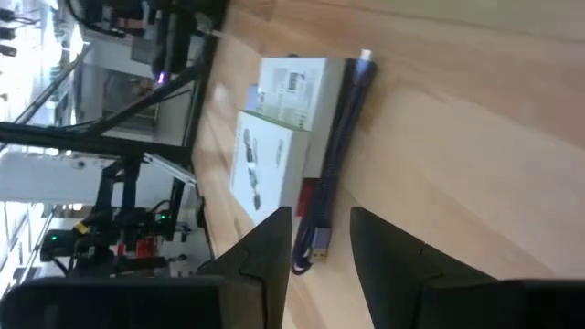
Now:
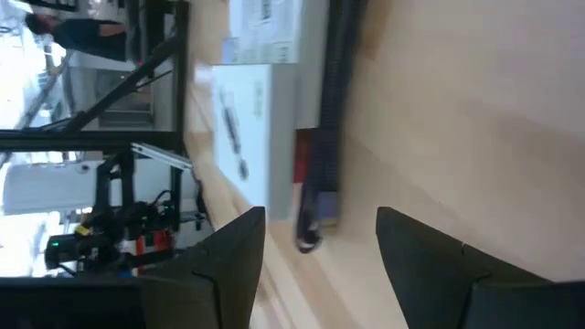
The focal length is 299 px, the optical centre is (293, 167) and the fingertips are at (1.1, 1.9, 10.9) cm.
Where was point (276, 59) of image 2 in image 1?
[295, 122]
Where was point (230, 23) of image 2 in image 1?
[260, 80]
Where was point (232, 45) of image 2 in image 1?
[259, 96]
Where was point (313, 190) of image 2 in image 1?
[311, 224]
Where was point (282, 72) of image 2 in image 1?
[300, 137]
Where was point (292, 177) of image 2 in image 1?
[295, 213]
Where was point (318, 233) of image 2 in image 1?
[310, 260]
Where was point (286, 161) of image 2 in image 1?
[293, 200]
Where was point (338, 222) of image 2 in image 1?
[327, 253]
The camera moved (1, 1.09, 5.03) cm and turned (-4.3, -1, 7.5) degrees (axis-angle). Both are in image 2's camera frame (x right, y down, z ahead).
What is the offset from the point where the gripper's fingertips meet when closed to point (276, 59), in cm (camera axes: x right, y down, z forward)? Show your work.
In image 1: (295, 122)
Lens distortion: small
Corrected for the turn = (295, 122) rotated by (4.3, 1, -7.5) degrees = (293, 99)
Shift in y = 99 − 59 = 40 px
Pixels from centre = 99 − 167 = -68 px
Depth = (focal length × move down − pixels from centre × move ahead) ÷ shift = (299 × 1.09 − (-68) × 5.03) ÷ 40 = (325.91 − (-342.04)) ÷ 40 = 667.95 ÷ 40 = 16.7 cm
Right of the camera = (x − centre x) × depth ÷ focal length = (276 − 293) × 16.7 ÷ 299 = -0.9 cm
Down from the camera = (y − centre y) × depth ÷ focal length = (59 − 167) × 16.7 ÷ 299 = -6.0 cm
From the fingertips = (right, down, depth) − fingertips = (-0.9, -6.0, 16.7) − (1.1, 1.9, 10.9) = (-2.0, -7.9, 5.8) cm
Is that point where the fingertips would close? no
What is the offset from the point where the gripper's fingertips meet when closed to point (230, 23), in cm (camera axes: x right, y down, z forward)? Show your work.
In image 1: (260, 80)
Lens distortion: small
Corrected for the turn = (260, 80) rotated by (4.3, 1, -7.5) degrees = (252, 60)
Shift in y = 60 − 23 = 37 px
Pixels from centre = 60 − 167 = -107 px
Depth = (focal length × move down − pixels from centre × move ahead) ÷ shift = (299 × 1.09 − (-107) × 5.03) ÷ 37 = (325.91 − (-538.21)) ÷ 37 = 864.12 ÷ 37 = 23.4 cm
Right of the camera = (x − centre x) × depth ÷ focal length = (230 − 293) × 23.4 ÷ 299 = -4.9 cm
Down from the camera = (y − centre y) × depth ÷ focal length = (23 − 167) × 23.4 ÷ 299 = -11.3 cm
From the fingertips = (right, down, depth) − fingertips = (-4.9, -11.3, 23.4) − (1.1, 1.9, 10.9) = (-6.0, -13.2, 12.5) cm
Is that point where the fingertips would close? no
